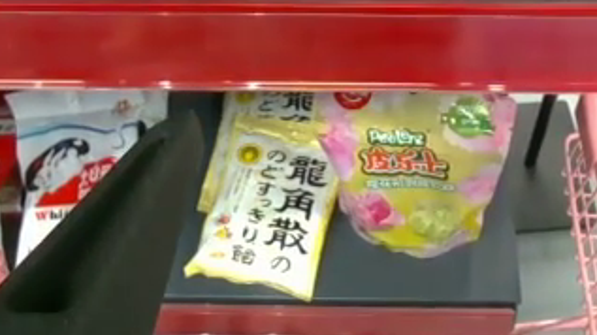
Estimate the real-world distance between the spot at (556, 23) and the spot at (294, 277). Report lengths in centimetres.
~43.6 centimetres

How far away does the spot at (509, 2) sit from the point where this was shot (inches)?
~9.1 inches

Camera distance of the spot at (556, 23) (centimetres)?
~23.3 centimetres

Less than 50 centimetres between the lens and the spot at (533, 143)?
no

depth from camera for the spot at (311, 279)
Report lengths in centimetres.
~62.1 centimetres

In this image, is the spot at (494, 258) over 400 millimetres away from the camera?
yes

